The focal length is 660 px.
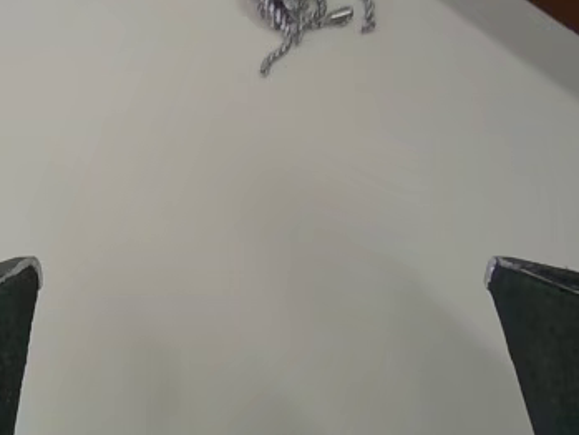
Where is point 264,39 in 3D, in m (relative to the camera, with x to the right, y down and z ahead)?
(-0.009, -0.060, 0.219)

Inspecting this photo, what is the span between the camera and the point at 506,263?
0.103 m

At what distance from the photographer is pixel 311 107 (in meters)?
0.206

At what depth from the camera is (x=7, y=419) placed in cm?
8.2

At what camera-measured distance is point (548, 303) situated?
0.090 meters

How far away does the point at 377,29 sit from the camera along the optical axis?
22.1 cm

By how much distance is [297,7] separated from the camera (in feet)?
0.704

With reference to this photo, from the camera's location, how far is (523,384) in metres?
0.098

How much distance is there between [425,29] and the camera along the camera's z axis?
0.722ft

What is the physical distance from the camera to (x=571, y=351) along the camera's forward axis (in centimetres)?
8.5
